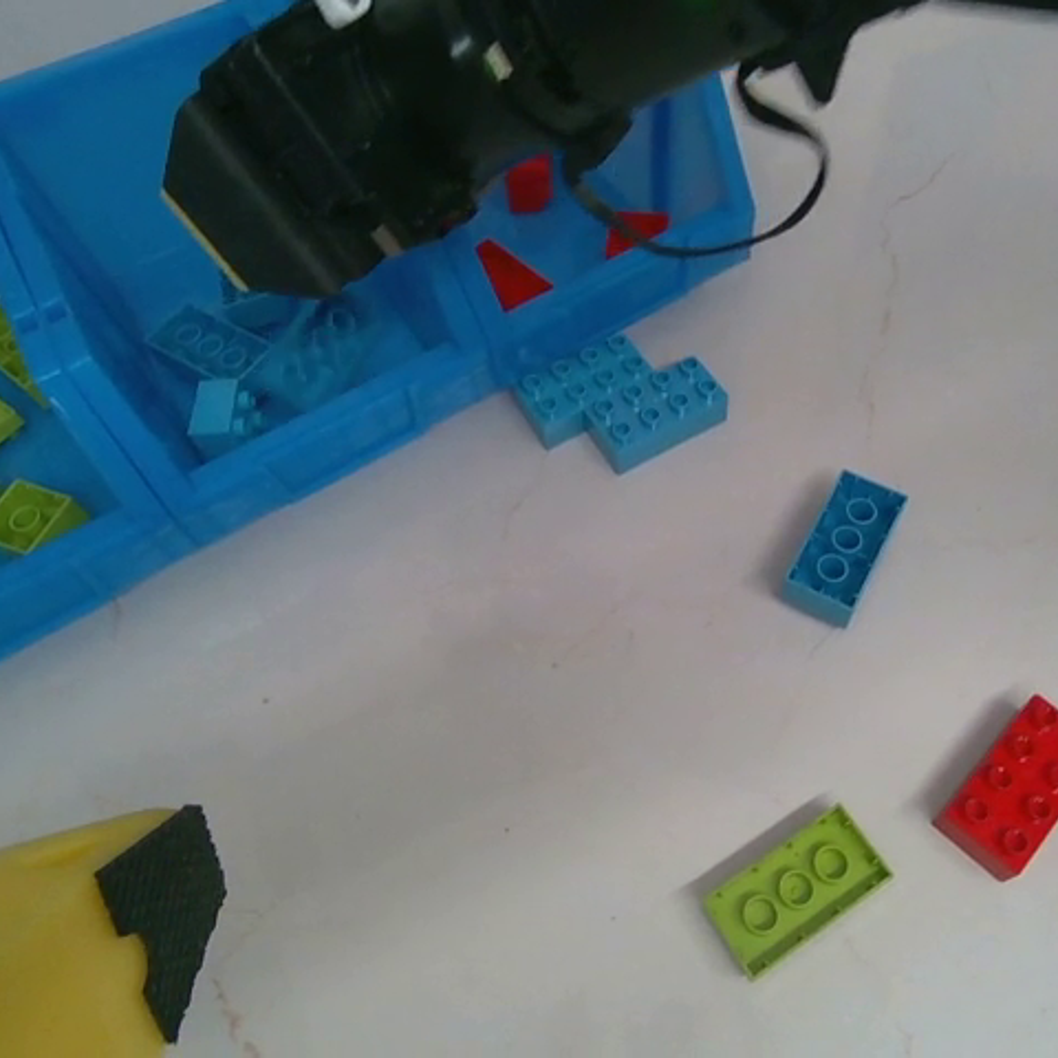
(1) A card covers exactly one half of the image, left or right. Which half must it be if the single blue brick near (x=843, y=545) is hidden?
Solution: right
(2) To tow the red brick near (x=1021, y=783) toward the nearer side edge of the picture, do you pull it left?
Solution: no
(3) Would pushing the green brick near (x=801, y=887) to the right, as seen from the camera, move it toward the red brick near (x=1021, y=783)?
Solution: yes
